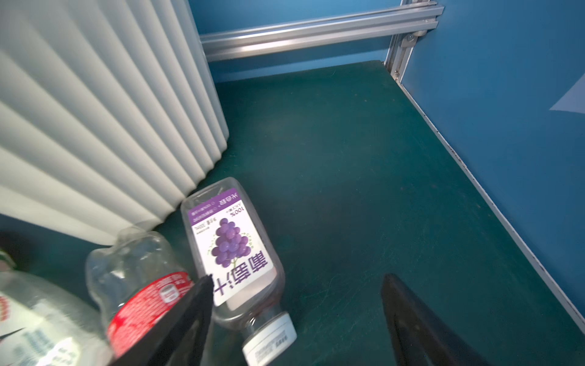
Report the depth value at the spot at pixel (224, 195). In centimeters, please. I'd say 22.2 cm.
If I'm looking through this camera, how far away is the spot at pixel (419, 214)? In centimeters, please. About 23.4 cm.
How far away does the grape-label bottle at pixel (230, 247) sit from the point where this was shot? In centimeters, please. I'd estimate 19.3 cm.
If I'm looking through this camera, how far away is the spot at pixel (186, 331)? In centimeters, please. It's 7.6 cm away.
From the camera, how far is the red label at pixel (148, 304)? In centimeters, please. Depth: 15.4 cm.
